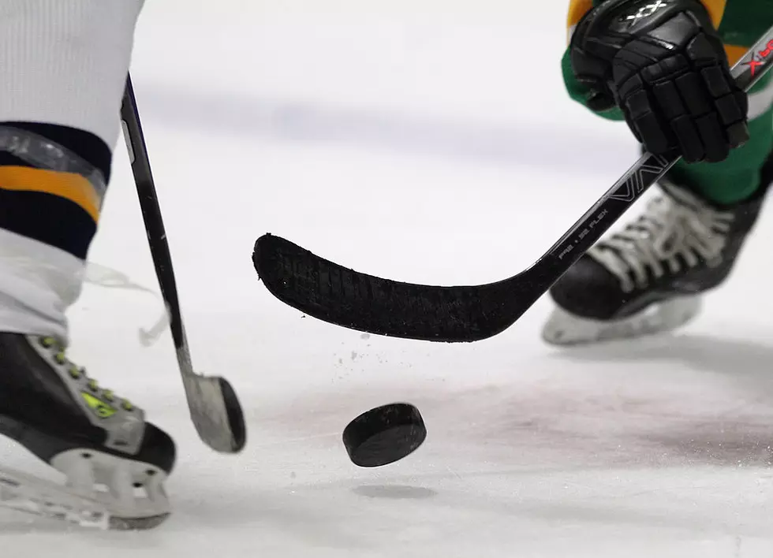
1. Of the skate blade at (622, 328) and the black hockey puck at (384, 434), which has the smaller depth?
It looks like the black hockey puck is nearer.
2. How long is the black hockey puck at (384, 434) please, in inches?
Approximately 2.9 inches.
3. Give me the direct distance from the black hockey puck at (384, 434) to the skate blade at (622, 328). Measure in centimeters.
60.7 centimeters or so.
